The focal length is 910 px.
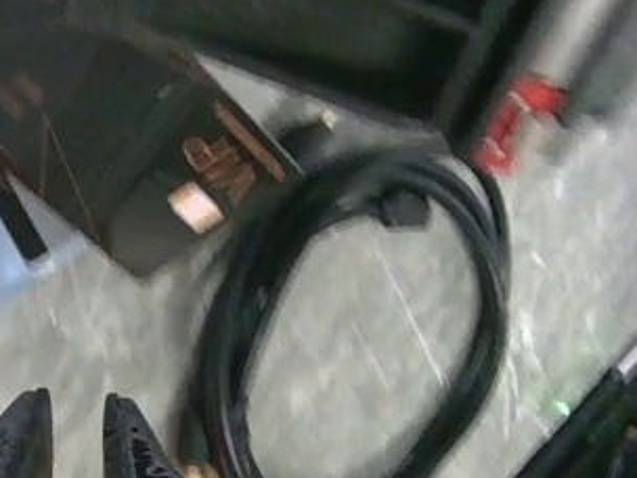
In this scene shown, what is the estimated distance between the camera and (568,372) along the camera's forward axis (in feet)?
1.457

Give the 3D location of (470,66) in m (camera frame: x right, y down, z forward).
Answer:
(0.027, -0.032, 0.184)

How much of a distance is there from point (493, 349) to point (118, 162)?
212mm

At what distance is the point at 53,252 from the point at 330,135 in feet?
0.325

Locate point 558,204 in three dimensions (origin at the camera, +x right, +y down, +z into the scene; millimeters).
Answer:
(96, -13, 407)

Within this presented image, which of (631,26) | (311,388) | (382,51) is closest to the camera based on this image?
(631,26)

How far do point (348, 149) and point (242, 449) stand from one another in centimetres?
10.3

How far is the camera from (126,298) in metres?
0.263

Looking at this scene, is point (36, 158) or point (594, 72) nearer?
point (594, 72)

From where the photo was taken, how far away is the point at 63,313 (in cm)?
25.0

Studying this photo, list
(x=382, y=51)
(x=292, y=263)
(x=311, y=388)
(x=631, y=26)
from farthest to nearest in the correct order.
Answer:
(x=311, y=388)
(x=292, y=263)
(x=382, y=51)
(x=631, y=26)

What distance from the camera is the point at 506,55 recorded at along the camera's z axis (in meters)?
0.180

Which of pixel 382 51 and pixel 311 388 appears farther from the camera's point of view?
pixel 311 388

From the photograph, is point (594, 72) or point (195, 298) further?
point (195, 298)

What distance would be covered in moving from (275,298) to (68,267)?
0.064m

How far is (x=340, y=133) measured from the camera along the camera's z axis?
1.006 ft

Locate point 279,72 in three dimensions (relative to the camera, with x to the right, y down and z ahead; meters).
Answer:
(-0.009, -0.034, 0.191)

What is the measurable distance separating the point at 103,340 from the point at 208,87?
9.1 centimetres

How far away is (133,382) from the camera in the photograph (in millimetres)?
271

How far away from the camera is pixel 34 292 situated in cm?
24.2

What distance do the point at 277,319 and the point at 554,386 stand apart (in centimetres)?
18.2

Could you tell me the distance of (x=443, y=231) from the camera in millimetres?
358

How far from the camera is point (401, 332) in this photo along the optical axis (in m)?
0.355
